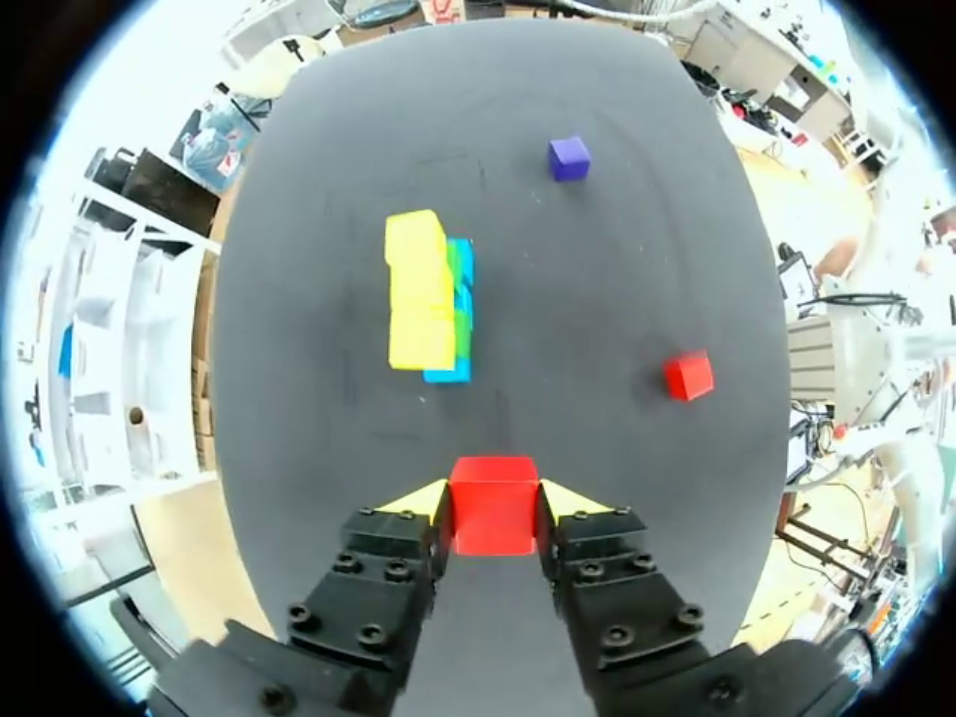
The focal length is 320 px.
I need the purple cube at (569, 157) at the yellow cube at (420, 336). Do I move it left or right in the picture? left
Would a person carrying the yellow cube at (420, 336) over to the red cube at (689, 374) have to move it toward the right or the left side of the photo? right
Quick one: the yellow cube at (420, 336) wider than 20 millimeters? yes
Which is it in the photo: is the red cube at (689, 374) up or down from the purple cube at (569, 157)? down
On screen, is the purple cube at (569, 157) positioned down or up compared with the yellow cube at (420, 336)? up
